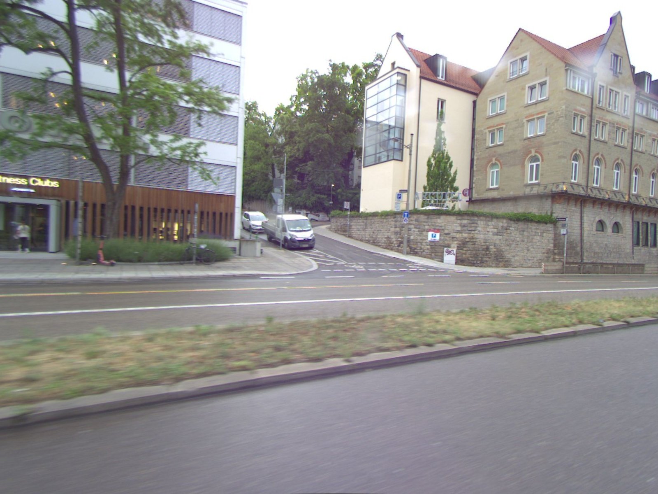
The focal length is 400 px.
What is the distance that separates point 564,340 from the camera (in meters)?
6.64

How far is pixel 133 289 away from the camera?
453 inches

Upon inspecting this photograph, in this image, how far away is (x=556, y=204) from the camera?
33.0 metres

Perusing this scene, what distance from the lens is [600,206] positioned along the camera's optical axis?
1410 inches

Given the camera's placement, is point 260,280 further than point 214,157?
No

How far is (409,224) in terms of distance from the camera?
30.1m

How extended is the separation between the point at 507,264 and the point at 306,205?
1115 inches

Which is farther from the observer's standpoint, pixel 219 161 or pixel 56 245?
pixel 219 161

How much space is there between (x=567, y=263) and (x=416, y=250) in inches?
402

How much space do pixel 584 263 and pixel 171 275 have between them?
27.3 meters

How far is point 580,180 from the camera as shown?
34.6m

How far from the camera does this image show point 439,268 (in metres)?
23.3

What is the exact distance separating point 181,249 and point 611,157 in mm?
38056

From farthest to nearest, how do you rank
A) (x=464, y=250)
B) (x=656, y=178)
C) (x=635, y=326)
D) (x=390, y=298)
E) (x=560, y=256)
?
1. (x=656, y=178)
2. (x=560, y=256)
3. (x=464, y=250)
4. (x=390, y=298)
5. (x=635, y=326)

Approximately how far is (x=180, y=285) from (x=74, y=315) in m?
5.36

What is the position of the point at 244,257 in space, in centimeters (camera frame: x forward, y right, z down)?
(2176, -449, 57)

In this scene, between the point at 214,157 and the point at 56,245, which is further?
the point at 214,157

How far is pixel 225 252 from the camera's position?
71.0ft

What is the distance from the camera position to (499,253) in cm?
3004

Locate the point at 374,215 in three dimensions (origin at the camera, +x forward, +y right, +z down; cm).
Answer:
(3371, 380, -250)

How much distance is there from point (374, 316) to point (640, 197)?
146ft

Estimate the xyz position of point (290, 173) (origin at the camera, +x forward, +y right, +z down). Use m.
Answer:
(55.44, -5.23, -9.62)

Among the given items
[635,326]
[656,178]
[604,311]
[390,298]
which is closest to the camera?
[635,326]
